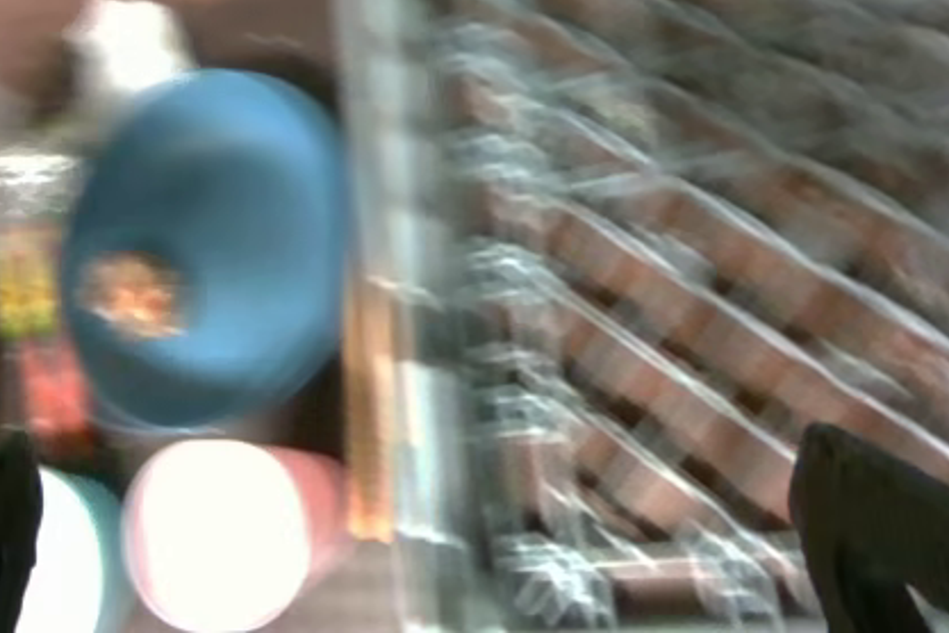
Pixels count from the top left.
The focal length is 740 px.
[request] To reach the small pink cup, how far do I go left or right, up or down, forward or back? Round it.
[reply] 8 centimeters left; 19 centimeters down; 16 centimeters forward
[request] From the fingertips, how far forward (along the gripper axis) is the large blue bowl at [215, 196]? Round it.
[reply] about 35 centimeters
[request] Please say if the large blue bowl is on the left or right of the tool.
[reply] left
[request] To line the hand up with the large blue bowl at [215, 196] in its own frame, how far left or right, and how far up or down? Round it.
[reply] 13 centimeters left; 11 centimeters down
